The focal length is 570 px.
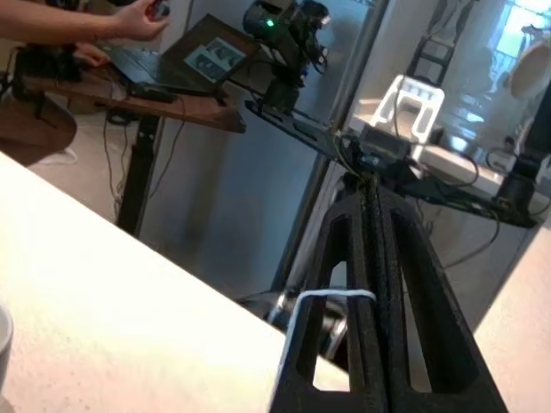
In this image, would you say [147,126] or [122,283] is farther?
[147,126]

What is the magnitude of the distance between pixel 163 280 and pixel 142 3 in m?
0.846

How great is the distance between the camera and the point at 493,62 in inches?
78.33

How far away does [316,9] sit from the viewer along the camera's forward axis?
1.438 meters

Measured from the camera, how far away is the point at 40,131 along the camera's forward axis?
1582 millimetres

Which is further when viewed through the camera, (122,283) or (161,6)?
(161,6)

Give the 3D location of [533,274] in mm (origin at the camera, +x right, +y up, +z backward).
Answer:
(460, -119, -982)

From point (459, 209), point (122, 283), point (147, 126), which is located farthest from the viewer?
point (147, 126)

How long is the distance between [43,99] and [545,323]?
123.0 cm

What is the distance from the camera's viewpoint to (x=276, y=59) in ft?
4.618

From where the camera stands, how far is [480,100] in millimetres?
2024

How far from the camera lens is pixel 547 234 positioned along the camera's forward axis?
1217mm

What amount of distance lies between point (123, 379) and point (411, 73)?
3.888 ft

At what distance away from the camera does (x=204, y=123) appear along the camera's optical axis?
1393 mm

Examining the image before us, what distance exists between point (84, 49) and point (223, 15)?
55.3 cm

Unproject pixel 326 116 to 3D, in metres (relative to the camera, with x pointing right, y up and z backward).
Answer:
(0.155, 0.266, -1.708)

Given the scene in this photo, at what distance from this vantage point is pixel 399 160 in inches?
49.07

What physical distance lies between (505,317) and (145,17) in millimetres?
951

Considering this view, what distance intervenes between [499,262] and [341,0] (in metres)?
0.849

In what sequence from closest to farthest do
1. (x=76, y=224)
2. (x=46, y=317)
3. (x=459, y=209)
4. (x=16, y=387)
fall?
(x=16, y=387) → (x=46, y=317) → (x=76, y=224) → (x=459, y=209)

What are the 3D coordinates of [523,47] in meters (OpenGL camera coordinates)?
(0.853, 0.546, -1.922)

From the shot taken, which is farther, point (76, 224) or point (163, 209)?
point (163, 209)

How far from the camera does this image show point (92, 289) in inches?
22.78
